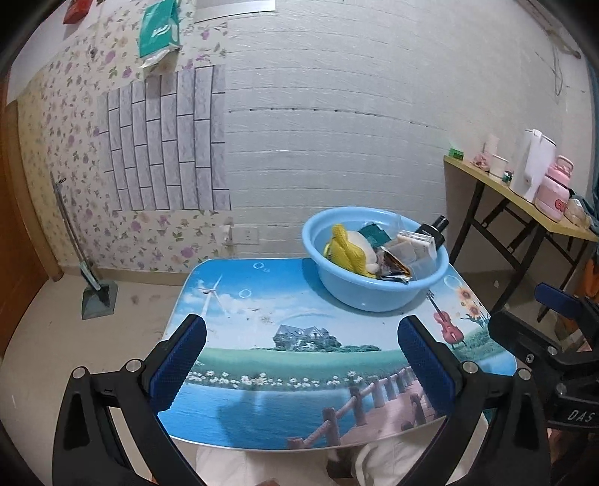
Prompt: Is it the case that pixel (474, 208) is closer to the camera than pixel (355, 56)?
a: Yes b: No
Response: b

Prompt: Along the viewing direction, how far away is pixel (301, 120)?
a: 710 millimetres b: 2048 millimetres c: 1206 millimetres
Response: a

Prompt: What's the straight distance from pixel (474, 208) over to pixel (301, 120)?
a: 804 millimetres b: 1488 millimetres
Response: a

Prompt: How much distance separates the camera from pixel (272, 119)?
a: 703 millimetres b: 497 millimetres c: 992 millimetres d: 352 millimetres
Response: a

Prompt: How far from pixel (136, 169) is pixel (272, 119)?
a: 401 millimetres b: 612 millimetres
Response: b

